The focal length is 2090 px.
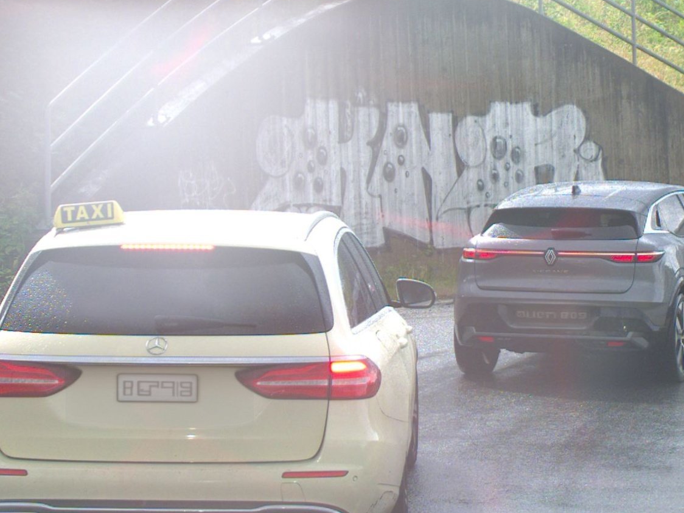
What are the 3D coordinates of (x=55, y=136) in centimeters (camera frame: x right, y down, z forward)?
(-303, -127, 2209)

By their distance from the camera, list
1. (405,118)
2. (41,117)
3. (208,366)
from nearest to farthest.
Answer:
1. (208,366)
2. (41,117)
3. (405,118)

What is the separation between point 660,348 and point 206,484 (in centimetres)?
834

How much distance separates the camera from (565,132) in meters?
28.1

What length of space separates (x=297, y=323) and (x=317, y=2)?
18.4m

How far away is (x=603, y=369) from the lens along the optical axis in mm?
15520

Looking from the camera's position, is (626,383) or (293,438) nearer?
(293,438)

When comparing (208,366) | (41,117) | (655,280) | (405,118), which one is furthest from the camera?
(405,118)

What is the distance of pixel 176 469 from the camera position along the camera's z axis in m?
7.64

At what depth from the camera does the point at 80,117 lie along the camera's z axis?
73.9ft

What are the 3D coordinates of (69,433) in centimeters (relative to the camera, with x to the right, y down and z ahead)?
(-100, 65, 768)

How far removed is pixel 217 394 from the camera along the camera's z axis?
25.2ft

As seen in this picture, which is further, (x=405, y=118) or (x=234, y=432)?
(x=405, y=118)

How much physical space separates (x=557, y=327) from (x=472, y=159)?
11.7m

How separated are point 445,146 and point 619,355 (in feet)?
37.0

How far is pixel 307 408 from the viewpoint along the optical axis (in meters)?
7.63

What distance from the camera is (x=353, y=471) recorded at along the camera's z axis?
299 inches

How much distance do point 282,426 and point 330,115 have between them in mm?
17504

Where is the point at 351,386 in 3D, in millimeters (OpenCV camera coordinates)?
(35, 475, 7694)

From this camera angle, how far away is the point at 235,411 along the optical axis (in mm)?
7607

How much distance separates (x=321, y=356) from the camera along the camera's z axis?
7.71 m

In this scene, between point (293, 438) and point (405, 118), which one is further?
point (405, 118)

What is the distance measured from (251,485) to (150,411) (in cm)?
50
